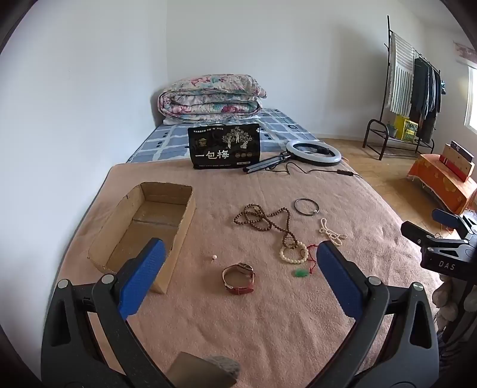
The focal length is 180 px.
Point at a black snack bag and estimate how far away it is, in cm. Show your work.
Location: (216, 146)
Edges: (189, 147), (259, 145)
Apparent span = sqrt((259 - 189)^2 + (147 - 145)^2) = 70 px
Physical span: about 23.3 cm
Depth = focal length * physical span / apparent span = 180 * 23.3 / 70 = 59.9 cm
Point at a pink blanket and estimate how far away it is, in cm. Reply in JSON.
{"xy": [282, 330], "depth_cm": 22.3}
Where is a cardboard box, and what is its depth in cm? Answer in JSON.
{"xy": [154, 209], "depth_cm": 44.6}
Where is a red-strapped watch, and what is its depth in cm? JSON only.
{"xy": [244, 268], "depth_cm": 31.0}
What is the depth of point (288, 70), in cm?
145.4
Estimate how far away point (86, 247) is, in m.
0.321
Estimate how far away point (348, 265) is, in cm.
7.7
